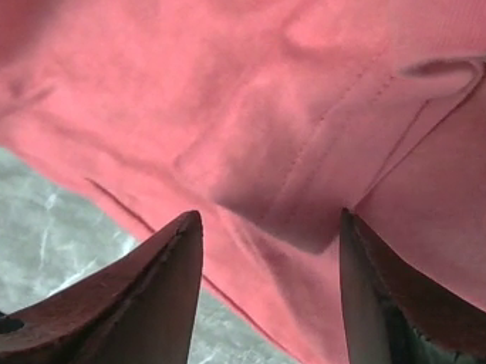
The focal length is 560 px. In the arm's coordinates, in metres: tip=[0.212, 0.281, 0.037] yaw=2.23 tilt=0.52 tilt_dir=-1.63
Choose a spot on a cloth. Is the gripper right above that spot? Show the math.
Cloth: pixel (442, 27)
Spot straight below the gripper: (278, 213)
Offset right in the image ~ 0.041 m
Offset up in the image ~ 0.066 m
Image right, in the arm's axes = (cos(yaw), sin(yaw)) = (cos(2.23), sin(2.23)) = (-0.612, 0.790)
Image up, in the arm's axes = (-sin(yaw), cos(yaw)) = (-0.790, -0.612)
Move = offset right * image right + offset up * image up = 0.041 * (-0.612, 0.790) + 0.066 * (-0.790, -0.612) = (-0.077, -0.008) m
New position = tip + move = (0.212, 0.281) + (-0.077, -0.008) = (0.135, 0.273) m
Length of the move = sqrt((-0.077)**2 + (-0.008)**2) = 0.077 m
Lined up (within 0.02 m)? 0.077 >= 0.02, so no
